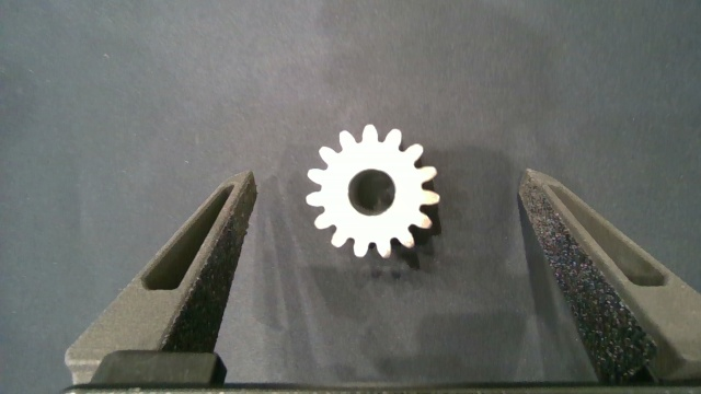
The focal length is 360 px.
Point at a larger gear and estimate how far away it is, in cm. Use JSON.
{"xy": [370, 160], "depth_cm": 11.0}
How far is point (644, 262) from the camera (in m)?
0.08
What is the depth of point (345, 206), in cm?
11.1
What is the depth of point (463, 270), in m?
0.13
